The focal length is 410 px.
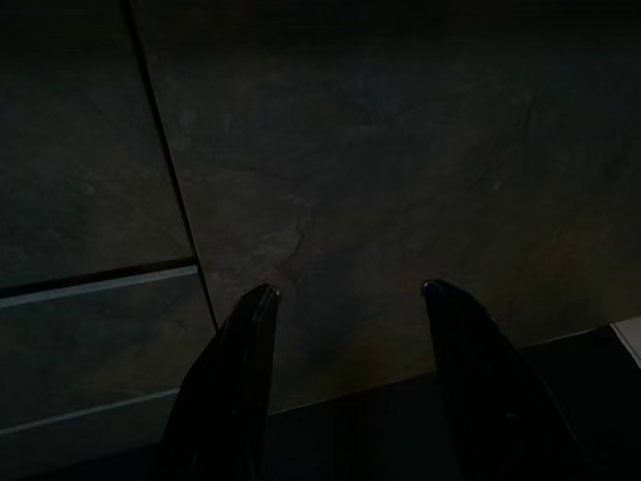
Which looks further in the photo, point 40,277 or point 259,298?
point 40,277

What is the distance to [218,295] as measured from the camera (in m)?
0.304

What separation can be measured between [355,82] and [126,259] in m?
0.174

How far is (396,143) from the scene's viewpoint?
243 millimetres

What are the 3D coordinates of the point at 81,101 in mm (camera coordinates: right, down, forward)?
(-109, -62, 183)

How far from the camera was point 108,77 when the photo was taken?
0.180 meters

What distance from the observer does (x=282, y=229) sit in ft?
0.891

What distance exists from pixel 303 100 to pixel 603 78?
183mm

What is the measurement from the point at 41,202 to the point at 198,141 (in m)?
0.088

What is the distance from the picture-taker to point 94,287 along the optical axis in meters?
0.267

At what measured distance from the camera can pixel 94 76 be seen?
7.02 inches

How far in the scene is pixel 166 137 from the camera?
203 millimetres

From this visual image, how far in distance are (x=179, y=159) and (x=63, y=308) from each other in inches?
5.70

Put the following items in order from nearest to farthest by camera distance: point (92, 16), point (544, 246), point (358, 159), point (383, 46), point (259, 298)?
point (259, 298) < point (92, 16) < point (383, 46) < point (358, 159) < point (544, 246)

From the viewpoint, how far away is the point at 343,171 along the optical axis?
249mm

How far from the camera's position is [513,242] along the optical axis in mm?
345

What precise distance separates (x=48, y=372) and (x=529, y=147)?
395 mm

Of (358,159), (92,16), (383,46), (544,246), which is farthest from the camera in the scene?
(544,246)

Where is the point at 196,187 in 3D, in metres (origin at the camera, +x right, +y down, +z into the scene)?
(-0.072, -0.029, 0.233)

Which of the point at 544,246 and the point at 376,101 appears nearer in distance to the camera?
the point at 376,101

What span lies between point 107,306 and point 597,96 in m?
0.349

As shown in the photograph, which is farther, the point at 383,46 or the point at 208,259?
the point at 208,259

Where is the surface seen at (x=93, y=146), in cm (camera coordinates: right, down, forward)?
(-11.3, -4.6, 20.0)
